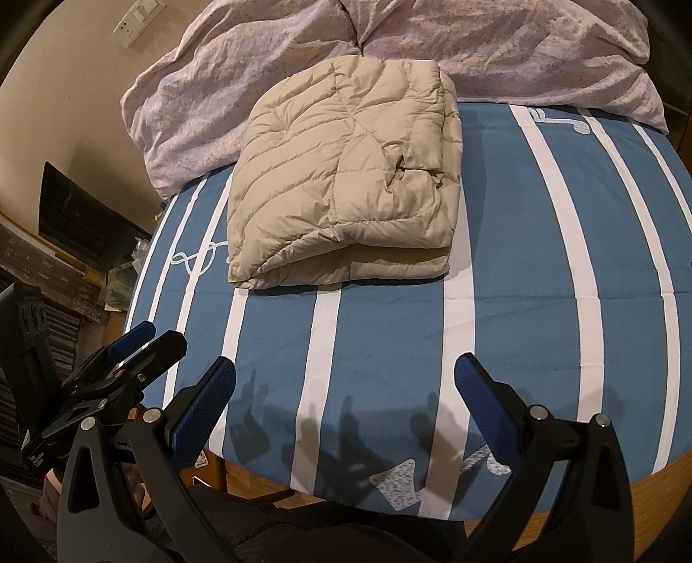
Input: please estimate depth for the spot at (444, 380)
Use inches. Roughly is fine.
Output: Somewhere near 8 in.
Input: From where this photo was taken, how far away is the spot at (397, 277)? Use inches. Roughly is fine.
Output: Roughly 9 in from the viewpoint.
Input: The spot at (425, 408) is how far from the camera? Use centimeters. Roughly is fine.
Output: It's 19 cm away.
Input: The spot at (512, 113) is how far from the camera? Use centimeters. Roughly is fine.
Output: Approximately 27 cm.
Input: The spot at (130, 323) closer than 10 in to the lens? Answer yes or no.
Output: No
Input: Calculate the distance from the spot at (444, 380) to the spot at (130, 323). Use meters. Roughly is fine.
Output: roughly 0.64 m
